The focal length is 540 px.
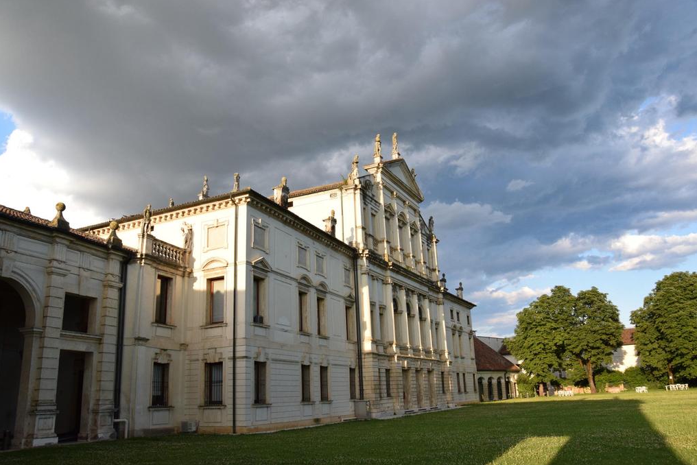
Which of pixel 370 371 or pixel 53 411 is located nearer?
pixel 53 411

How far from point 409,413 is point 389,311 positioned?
7585 mm

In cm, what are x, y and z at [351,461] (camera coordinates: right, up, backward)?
(8, -568, -1339)

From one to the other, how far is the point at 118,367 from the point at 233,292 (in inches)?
232

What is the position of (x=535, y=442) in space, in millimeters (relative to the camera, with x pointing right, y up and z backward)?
(5588, -6266, -16184)

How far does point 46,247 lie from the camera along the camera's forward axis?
66.5 feet

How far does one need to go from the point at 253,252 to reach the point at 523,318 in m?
53.3

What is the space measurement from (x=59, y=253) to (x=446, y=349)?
123 feet

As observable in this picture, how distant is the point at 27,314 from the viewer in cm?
1956

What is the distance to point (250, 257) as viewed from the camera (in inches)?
1044

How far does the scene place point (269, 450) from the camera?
1666 cm

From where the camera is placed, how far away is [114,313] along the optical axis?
74.9ft

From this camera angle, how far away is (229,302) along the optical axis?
25.9 metres

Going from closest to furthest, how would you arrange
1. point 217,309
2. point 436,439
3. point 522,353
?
point 436,439, point 217,309, point 522,353

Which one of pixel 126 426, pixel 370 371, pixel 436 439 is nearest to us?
pixel 436 439

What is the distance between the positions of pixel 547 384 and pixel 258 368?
55.7 meters

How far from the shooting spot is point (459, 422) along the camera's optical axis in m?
27.2

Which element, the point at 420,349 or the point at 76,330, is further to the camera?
the point at 420,349

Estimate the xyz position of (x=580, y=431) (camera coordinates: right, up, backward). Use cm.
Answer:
(811, -698, -1896)

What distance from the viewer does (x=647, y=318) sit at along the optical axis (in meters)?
64.1

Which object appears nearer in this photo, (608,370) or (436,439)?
(436,439)

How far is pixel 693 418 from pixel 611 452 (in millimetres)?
11044

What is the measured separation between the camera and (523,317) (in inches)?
2817
